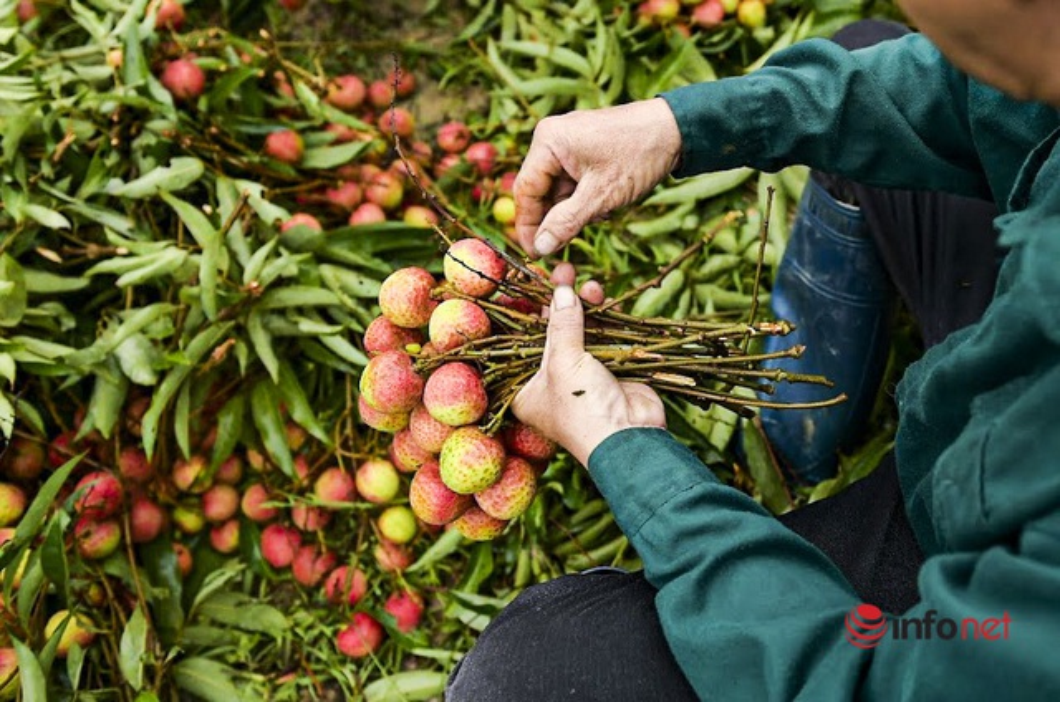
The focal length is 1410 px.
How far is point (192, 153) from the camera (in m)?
1.18
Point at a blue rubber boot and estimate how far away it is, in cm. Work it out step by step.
Pixel: (828, 331)
Edge pixels: (815, 480), (835, 199)
Apparent size = sqrt((835 - 815)^2 + (480 - 199)^2) = 282 px
Real size ≈ 21.5 cm
Depth = focal length * real size / apparent size = 1410 * 21.5 / 282 = 107.5 cm
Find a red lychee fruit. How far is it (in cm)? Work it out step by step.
Pixel: (471, 461)
Edge pixels: (451, 489), (489, 436)
Apparent size = sqrt((489 - 451)^2 + (489 - 436)^2) = 65 px
Real size ≈ 3.9 cm
Depth = focal length * real size / apparent size = 1410 * 3.9 / 65 = 84.6 cm
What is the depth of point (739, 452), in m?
1.15
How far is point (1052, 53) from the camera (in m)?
0.62
